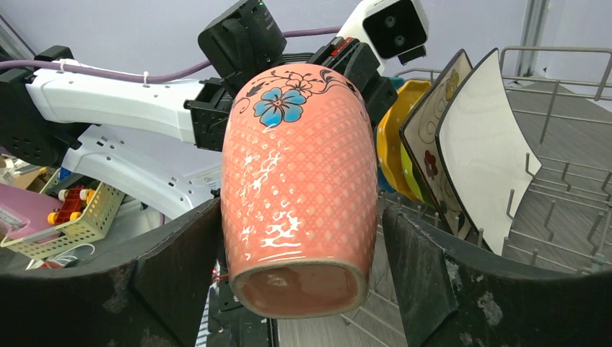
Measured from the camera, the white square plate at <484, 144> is 412 millimeters away.
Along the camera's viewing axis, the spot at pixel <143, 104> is 334 millimeters out.
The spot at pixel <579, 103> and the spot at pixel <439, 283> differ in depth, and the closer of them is the spot at pixel <439, 283>.
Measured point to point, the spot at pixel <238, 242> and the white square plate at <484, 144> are 403 millimeters apart.
